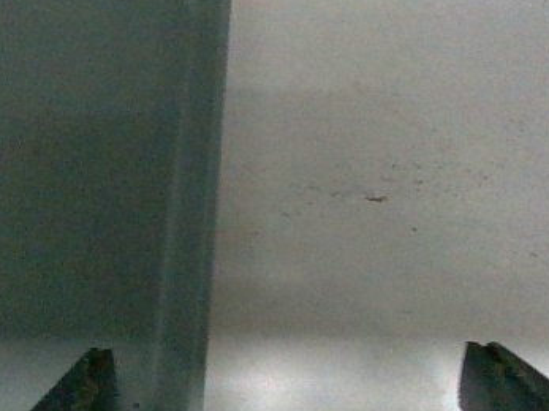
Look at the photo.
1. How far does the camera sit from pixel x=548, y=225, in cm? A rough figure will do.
about 13 cm
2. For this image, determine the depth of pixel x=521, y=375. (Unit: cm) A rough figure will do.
about 9 cm
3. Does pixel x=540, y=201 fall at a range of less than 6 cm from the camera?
no
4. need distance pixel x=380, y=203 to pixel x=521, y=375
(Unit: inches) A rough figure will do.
about 2 in
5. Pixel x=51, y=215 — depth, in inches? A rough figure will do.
about 5 in
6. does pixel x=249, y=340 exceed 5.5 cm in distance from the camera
yes
